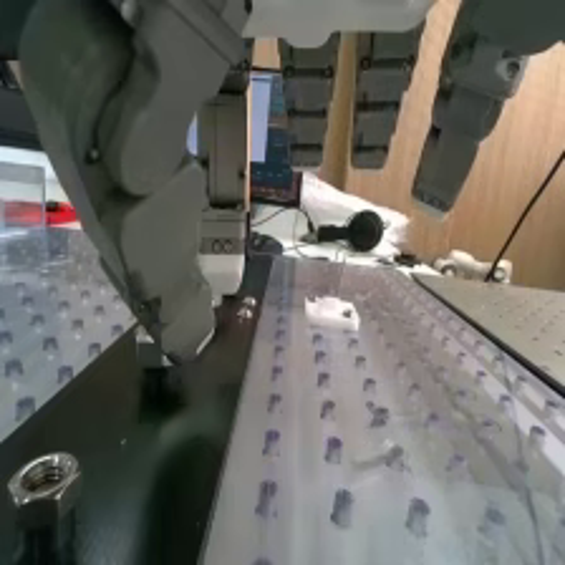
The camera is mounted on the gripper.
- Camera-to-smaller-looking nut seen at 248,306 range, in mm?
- 238 mm.
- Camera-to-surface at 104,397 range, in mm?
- 132 mm.
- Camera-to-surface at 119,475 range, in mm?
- 99 mm.
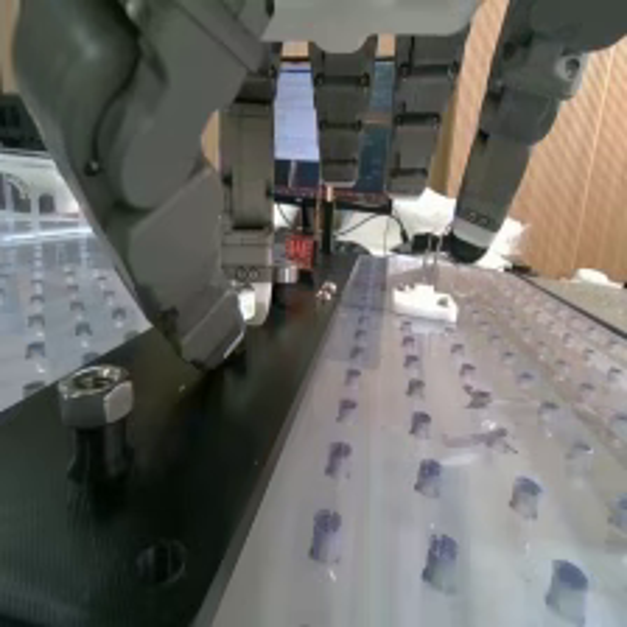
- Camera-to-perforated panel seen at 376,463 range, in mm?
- 101 mm.
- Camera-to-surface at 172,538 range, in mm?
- 65 mm.
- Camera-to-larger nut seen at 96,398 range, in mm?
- 74 mm.
